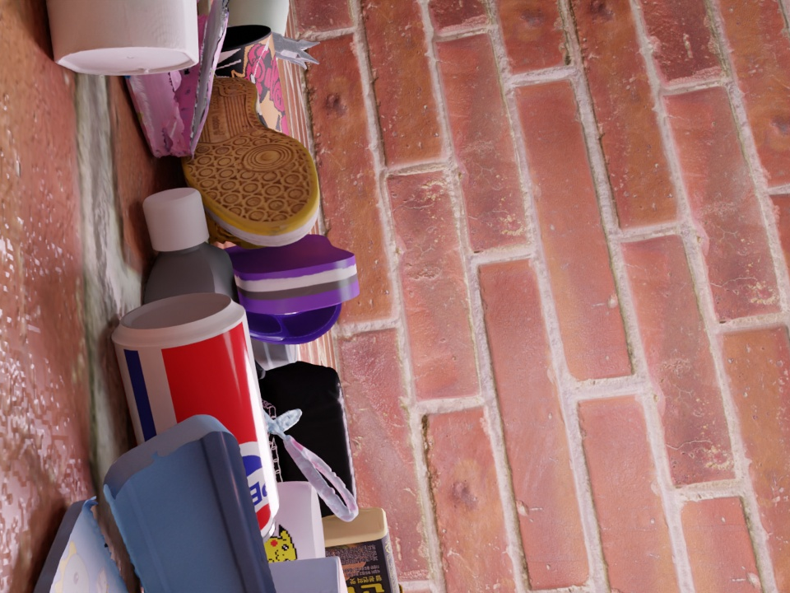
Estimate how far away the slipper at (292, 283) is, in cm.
62.6
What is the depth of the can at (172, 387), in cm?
40.8
